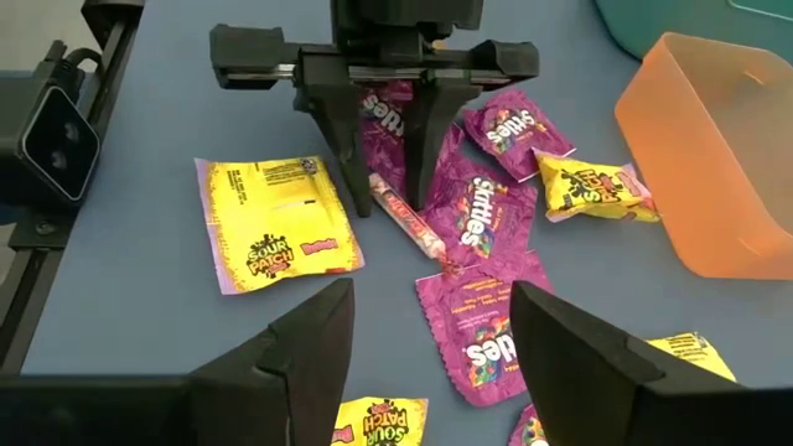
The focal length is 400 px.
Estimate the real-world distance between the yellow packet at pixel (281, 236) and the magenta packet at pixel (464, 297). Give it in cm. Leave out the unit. 10.6
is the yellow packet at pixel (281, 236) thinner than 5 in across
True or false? true
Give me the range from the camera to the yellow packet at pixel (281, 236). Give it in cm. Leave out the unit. 21.2
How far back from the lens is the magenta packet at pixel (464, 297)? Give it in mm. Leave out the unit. 227
